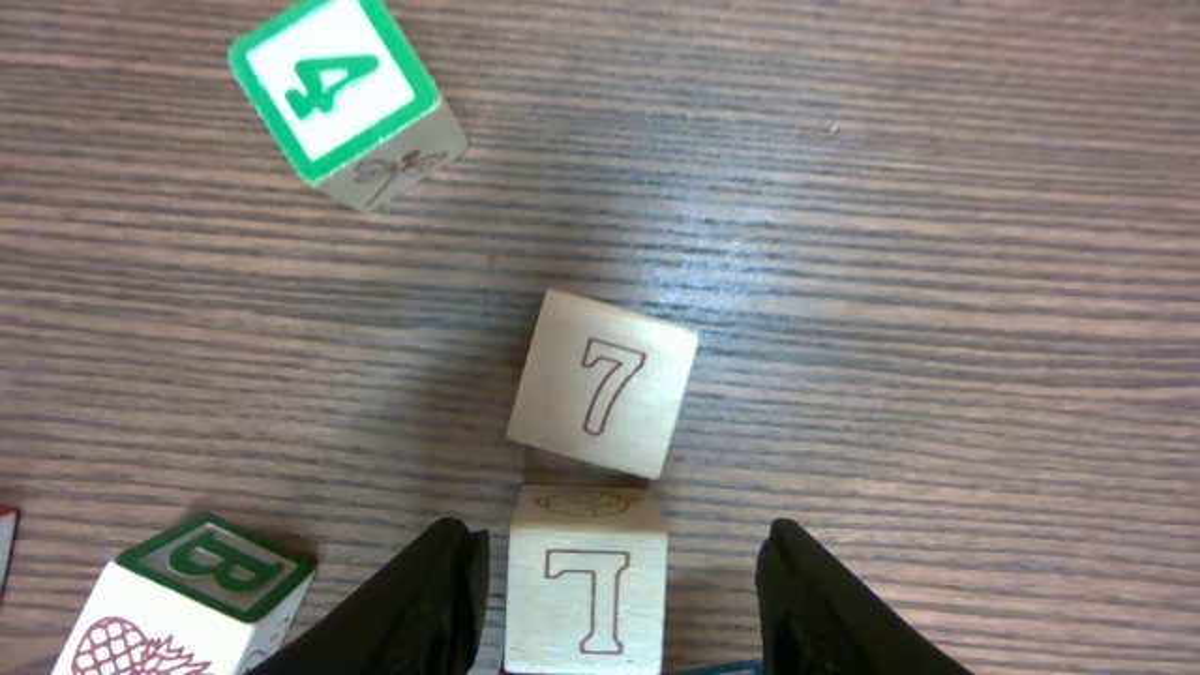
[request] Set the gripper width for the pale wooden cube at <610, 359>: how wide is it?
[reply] The pale wooden cube at <610, 359>: about 3.0 centimeters.
